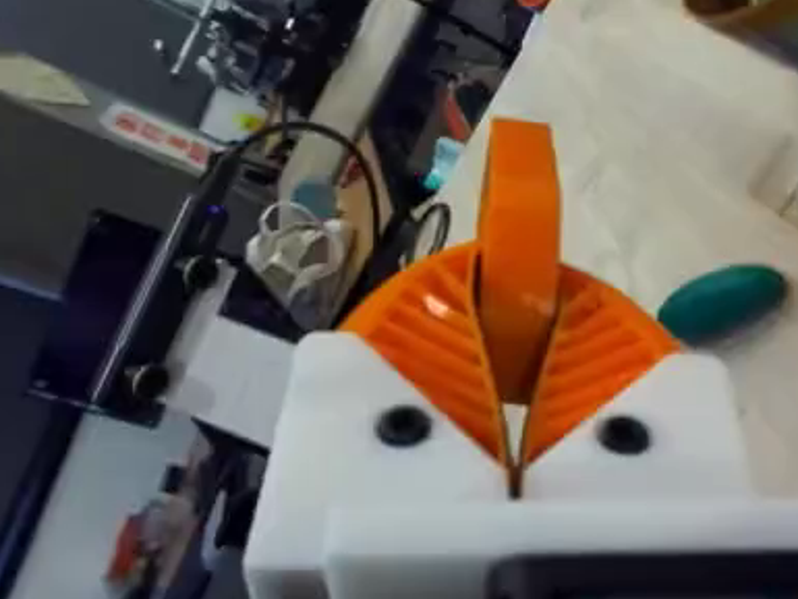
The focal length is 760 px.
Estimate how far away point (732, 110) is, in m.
0.55
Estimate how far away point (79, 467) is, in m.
2.23
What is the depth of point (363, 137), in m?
2.04
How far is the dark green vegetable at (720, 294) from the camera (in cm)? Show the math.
Physical span: about 3.9 cm
Opposite edges: (709, 272), (739, 332)
Apparent span = sqrt((739 - 709)^2 + (332 - 272)^2) = 67 px
Distance = focal length * physical span / apparent span = 760 * 3.9 / 67 = 44.2 cm
